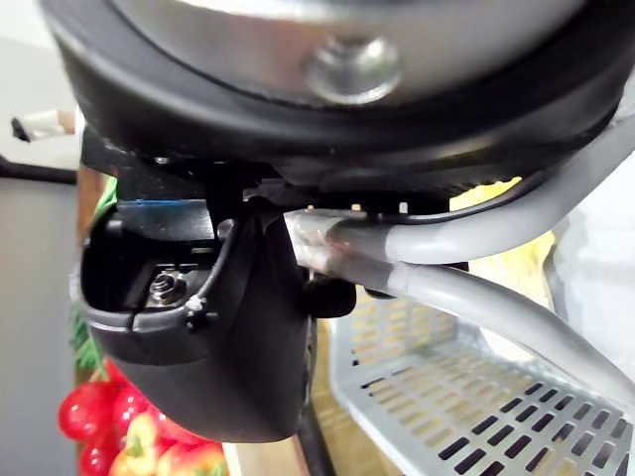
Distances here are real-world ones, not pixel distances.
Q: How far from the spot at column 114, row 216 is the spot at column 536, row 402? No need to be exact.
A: 30 cm
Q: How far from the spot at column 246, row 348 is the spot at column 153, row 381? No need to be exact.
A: 2 cm
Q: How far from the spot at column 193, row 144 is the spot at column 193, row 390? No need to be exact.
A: 5 cm
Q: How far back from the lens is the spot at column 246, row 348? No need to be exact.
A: 6 cm
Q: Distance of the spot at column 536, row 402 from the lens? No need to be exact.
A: 24 cm
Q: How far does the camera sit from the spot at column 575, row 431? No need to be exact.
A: 21 cm
